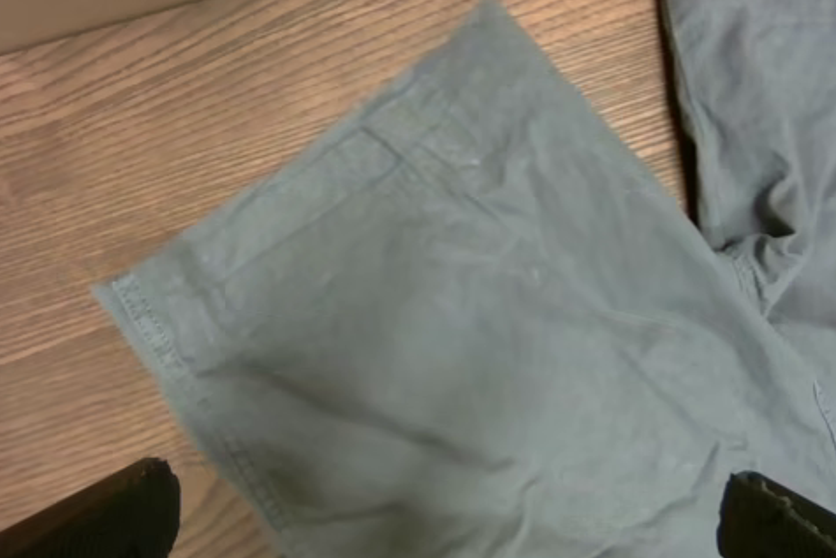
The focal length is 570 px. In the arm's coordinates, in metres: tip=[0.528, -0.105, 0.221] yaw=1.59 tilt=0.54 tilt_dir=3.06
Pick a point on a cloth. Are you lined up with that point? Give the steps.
Cloth: pixel (472, 365)
Where the gripper would land: (426, 383)
Error right in the picture ≈ 0.025 m
Error up in the picture ≈ 0.011 m
Picture right, in the arm's axes = (cos(yaw), sin(yaw)) = (cos(1.59), sin(1.59)) = (-0.019, 1.000)
Picture up, in the arm's axes = (-sin(yaw), cos(yaw)) = (-1.000, -0.019)
Move = error right × picture right + error up × picture up = 0.025 × (-0.019, 1.000) + 0.011 × (-1.000, -0.019) = (-0.011, 0.025) m
New position = tip + move = (0.528, -0.105) + (-0.011, 0.025) = (0.517, -0.080) m
Length of the move = √((-0.011)² + 0.025²) = 0.027 m
Lined up (within 0.02 m)? 0.027 ≥ 0.02, so no
